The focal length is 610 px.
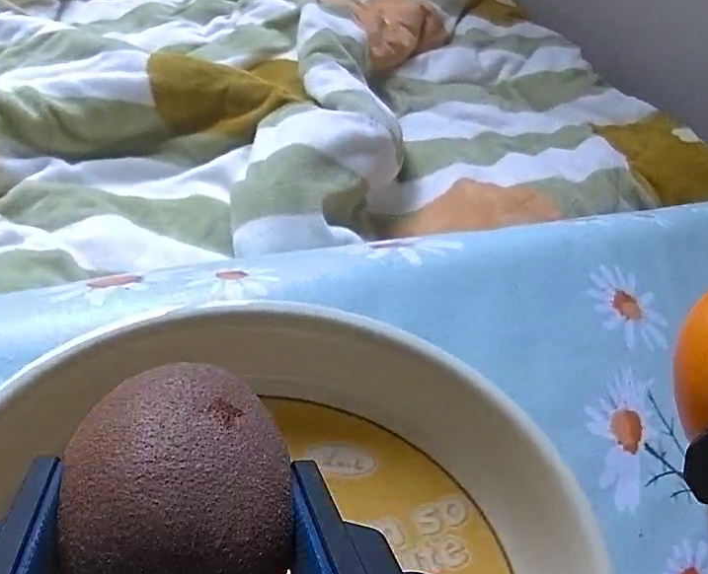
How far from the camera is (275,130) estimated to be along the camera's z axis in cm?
51.5

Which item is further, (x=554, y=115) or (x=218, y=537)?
(x=554, y=115)

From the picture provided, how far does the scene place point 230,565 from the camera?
9.1 centimetres

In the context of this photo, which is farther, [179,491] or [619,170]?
[619,170]

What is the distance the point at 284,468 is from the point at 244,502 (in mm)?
16

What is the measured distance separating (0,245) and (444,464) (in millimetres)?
388

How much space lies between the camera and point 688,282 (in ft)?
1.080

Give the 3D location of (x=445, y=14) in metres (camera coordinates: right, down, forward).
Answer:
(0.171, -0.432, 0.912)

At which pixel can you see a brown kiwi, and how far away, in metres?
(177,505), 0.091 metres

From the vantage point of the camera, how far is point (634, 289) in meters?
0.306

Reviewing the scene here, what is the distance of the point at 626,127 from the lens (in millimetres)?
757

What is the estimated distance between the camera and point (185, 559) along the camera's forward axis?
87mm

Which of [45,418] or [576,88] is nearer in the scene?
[45,418]

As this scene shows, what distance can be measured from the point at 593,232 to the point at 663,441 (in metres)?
0.130

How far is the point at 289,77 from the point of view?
0.664 metres

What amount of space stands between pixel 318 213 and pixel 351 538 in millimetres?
349

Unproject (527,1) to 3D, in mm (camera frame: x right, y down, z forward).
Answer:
(428, -627, 1232)

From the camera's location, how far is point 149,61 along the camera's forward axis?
21.97 inches

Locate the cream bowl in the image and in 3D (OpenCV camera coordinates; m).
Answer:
(567, 505), at (0.069, 0.063, 0.170)
